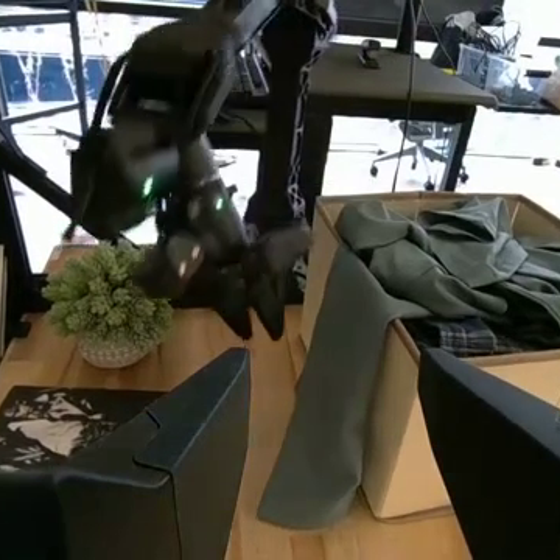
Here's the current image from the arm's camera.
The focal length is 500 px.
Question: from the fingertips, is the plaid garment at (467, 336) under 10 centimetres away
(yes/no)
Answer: no

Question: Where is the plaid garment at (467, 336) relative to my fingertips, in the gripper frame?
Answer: right 12.8 centimetres, down 12.2 centimetres, forward 25.9 centimetres

